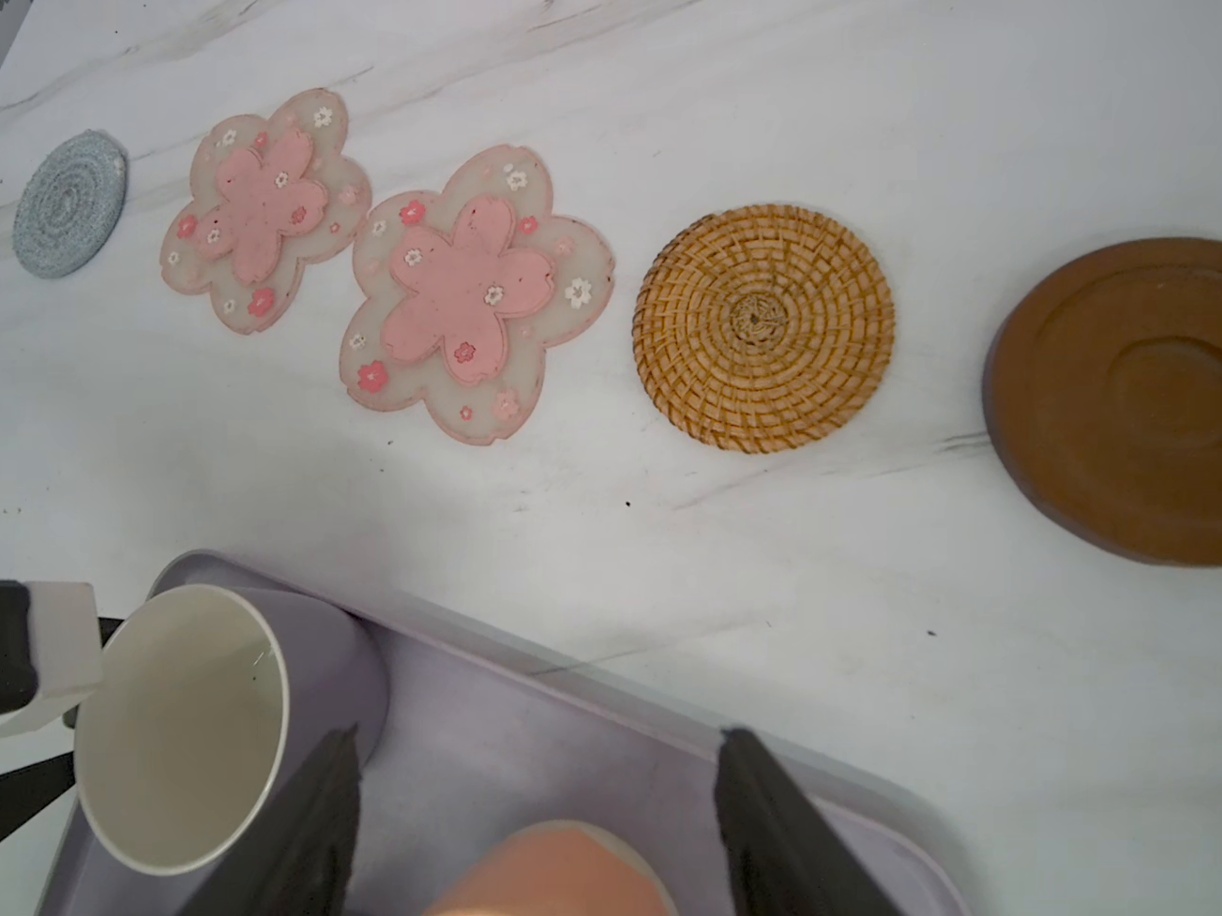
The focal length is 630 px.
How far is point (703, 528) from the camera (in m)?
0.266
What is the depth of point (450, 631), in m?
0.291
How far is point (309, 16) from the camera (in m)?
0.427
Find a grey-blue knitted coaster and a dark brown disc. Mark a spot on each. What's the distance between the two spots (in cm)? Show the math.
Grey-blue knitted coaster: pixel (72, 198), depth ~ 45.7 cm
Dark brown disc: pixel (1191, 393), depth ~ 21.7 cm
Offset in the image plane ~ 58.1 cm
Depth offset = 45.7 - 21.7 = 24.0 cm
Straight-line distance = sqrt(offset in the image plane**2 + depth offset**2) = sqrt(58.1**2 + 24.0**2) = 62.9 cm
